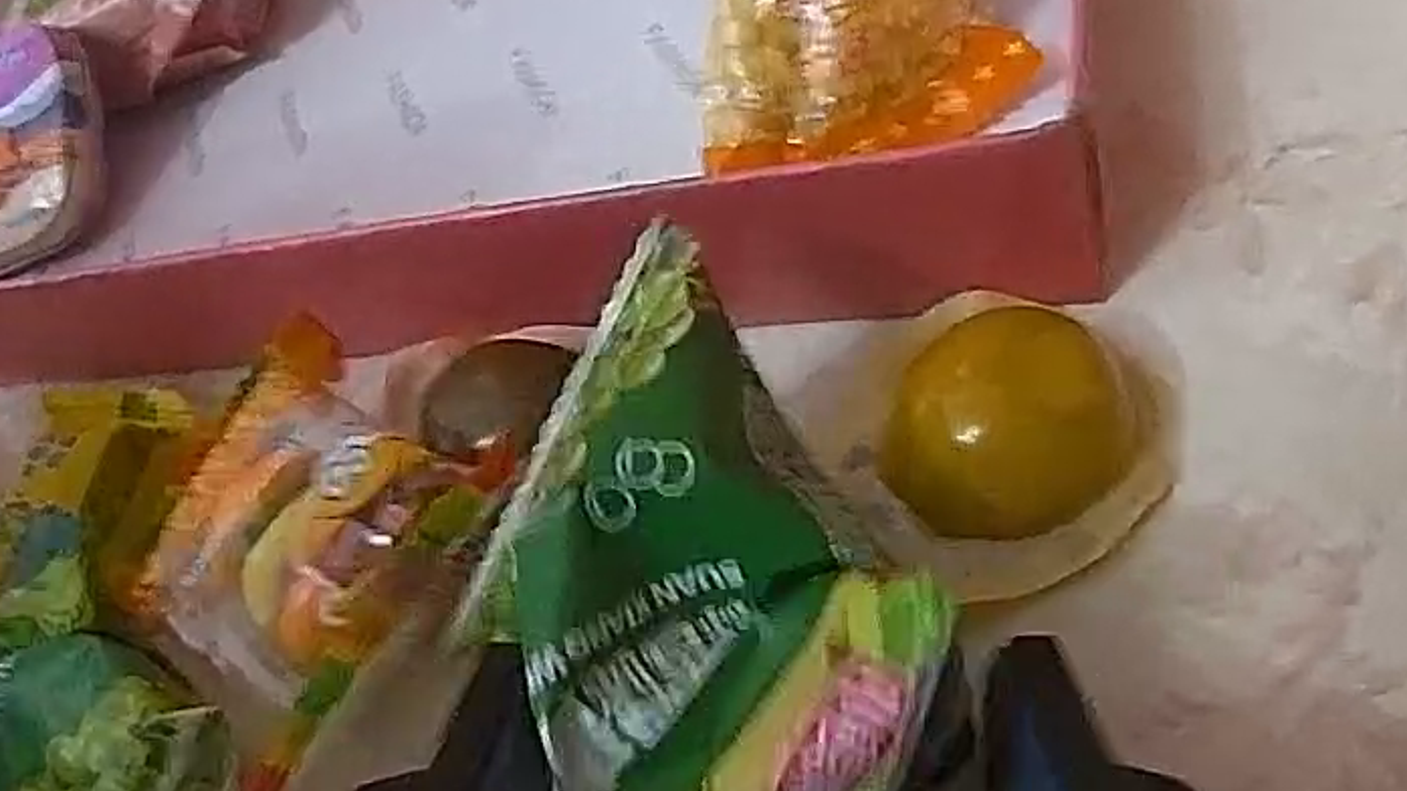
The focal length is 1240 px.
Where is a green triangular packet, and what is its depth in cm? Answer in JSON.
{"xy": [715, 616], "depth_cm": 10.4}
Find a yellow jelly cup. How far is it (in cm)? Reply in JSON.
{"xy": [1028, 444], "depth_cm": 12.8}
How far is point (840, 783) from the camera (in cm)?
9.8
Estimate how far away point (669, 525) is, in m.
0.107
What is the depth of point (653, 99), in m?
0.197
